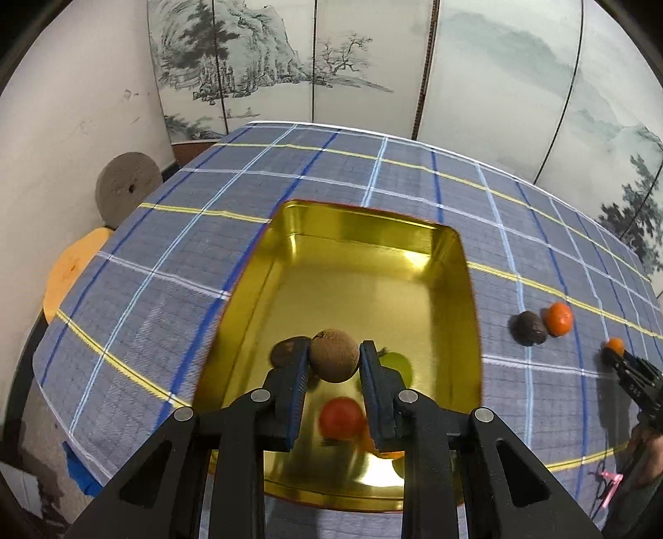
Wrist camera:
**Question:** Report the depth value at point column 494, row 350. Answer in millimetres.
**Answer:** Somewhere near 200 mm.

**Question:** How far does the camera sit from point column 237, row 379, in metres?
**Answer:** I'd estimate 0.177 m.

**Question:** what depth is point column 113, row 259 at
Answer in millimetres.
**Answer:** Close to 248 mm.

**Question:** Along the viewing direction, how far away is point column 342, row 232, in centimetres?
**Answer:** Maybe 26.0 cm.

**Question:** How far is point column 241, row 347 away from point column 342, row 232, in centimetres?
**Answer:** approx 15.0 cm

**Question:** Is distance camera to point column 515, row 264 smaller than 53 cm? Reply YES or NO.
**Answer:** YES.

